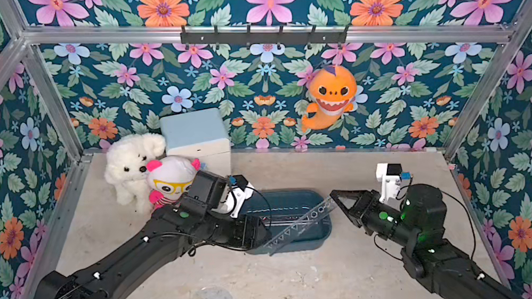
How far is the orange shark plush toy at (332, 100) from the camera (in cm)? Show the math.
Physical size ≈ 11.2 cm
Endpoints: (311, 96), (354, 103)
Size in pixels = √((354 − 311)² + (103 − 96)²) = 44 px
Focal length ≈ 390 px
Depth = focal length × physical size ÷ size in pixels = 390 × 11.2 ÷ 44 = 99.3 cm
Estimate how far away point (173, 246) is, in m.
0.599
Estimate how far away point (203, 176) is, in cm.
69.0
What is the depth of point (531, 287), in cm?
92.8
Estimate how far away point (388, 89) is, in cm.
110.0
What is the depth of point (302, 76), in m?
1.065
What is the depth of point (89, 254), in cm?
100.6
